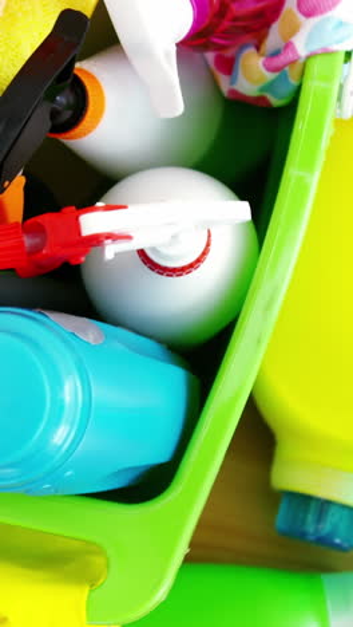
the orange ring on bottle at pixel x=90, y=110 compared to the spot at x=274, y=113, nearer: The orange ring on bottle at pixel x=90, y=110
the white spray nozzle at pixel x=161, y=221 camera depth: 49.9 centimeters
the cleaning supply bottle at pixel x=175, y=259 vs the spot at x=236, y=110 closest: The cleaning supply bottle at pixel x=175, y=259
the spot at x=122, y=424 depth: 51.6 centimeters
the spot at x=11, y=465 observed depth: 47.6 centimeters
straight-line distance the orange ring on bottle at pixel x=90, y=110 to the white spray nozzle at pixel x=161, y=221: 9.6 centimeters
